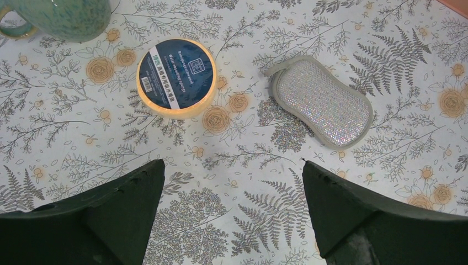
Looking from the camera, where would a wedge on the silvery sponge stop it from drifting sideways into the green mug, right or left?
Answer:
left
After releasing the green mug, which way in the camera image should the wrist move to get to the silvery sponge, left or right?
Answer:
right
